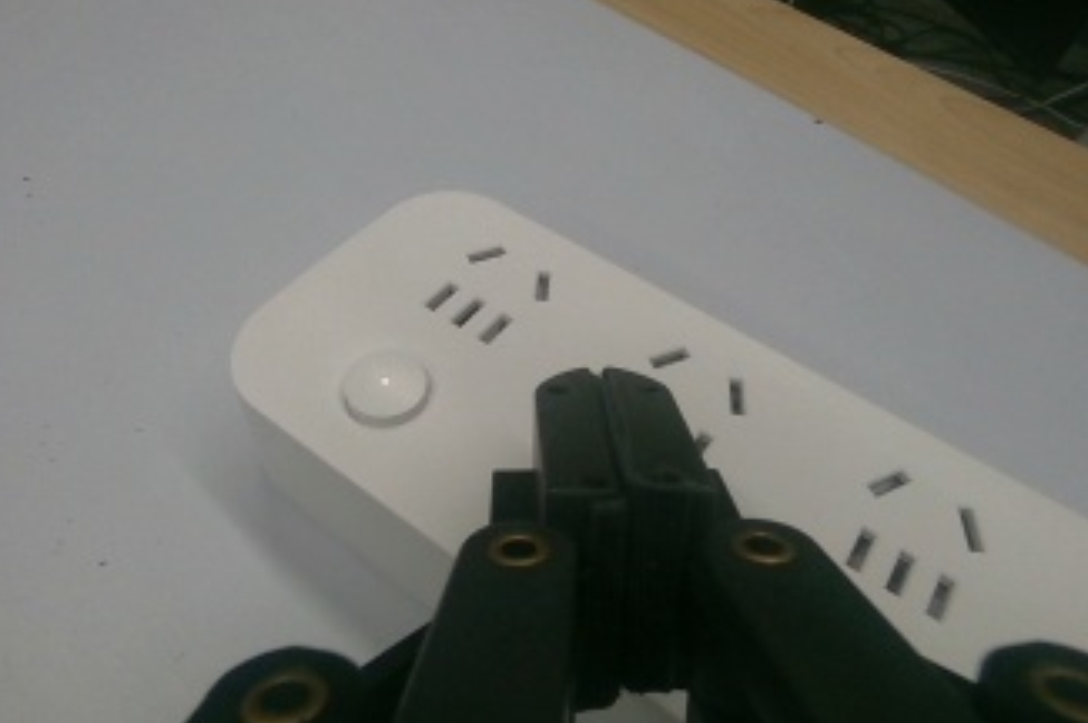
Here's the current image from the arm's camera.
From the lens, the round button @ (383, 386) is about 0.12 meters away.
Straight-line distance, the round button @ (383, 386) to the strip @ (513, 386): 0.02 meters.
